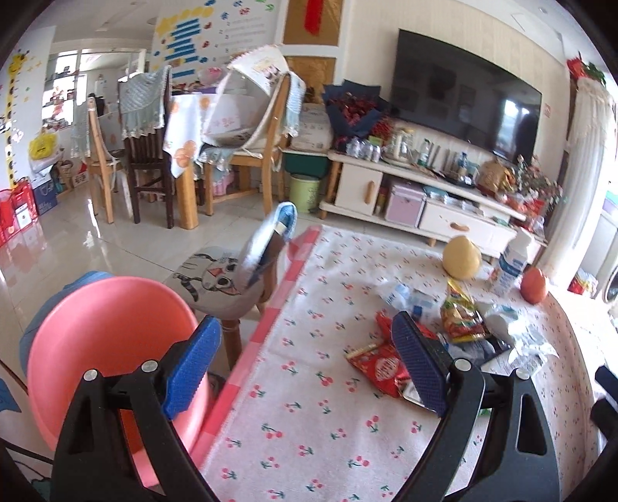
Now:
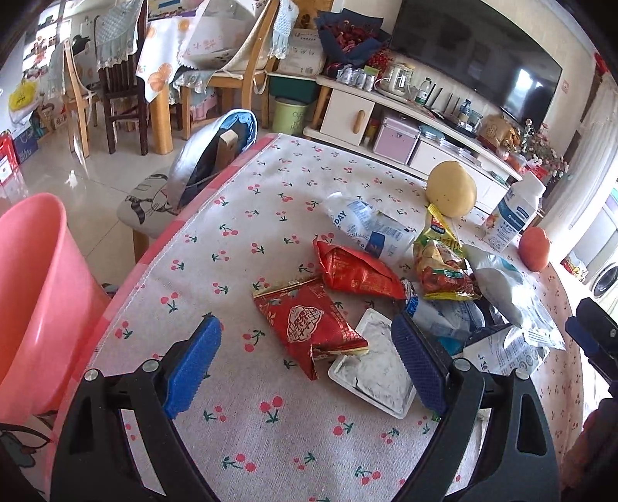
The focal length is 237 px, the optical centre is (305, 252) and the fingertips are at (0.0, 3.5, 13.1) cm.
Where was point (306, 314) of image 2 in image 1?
[388, 362]
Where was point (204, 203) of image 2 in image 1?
[289, 293]
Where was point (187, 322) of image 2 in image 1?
[306, 380]
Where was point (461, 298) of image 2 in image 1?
[476, 338]
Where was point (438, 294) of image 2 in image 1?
[461, 338]
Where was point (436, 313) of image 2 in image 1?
[461, 350]
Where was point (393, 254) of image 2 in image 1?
[428, 317]
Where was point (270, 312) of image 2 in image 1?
[363, 365]
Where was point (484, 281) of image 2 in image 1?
[490, 324]
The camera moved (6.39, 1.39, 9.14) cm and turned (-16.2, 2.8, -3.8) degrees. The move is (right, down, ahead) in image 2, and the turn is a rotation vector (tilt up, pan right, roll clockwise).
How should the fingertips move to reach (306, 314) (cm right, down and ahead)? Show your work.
Same point in image 1: (388, 362)
Lens distortion: too large to triangulate
Depth by eye ≈ 13.7 cm
Right of the camera = (x − centre x) × depth ÷ focal length = (306 − 305) × 13.7 ÷ 237 = 0.1 cm
Down from the camera = (y − centre y) × depth ÷ focal length = (314 − 252) × 13.7 ÷ 237 = 3.6 cm
Offset = (right, down, depth) − fingertips = (0.1, 3.6, 13.7) − (0.0, 3.5, 13.1) = (0.1, 0.1, 0.6) cm
If I closed now, would that point be between the fingertips? maybe
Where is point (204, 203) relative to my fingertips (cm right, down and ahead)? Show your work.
Same point in image 1: (289, 293)
Lens distortion: too large to triangulate
Depth by eye ≈ 21.8 cm
Right of the camera ≈ -10.1 cm
Down from the camera ≈ -4.9 cm
Offset = (right, down, depth) − fingertips = (-10.1, -4.9, 21.8) − (0.0, 3.5, 13.1) = (-10.1, -8.4, 8.7) cm
If I closed now, would that point be between the fingertips? no
